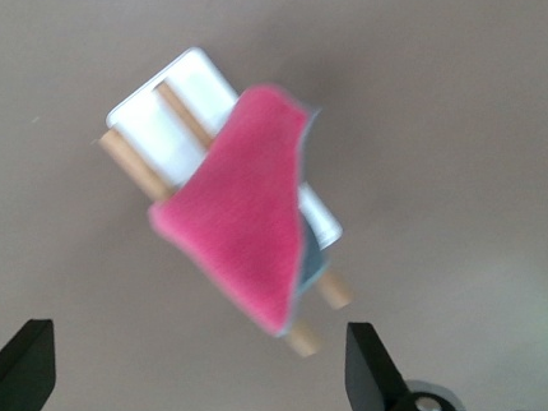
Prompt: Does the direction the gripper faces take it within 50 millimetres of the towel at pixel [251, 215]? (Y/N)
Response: Y

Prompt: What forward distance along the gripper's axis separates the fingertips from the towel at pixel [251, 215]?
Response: 160 millimetres

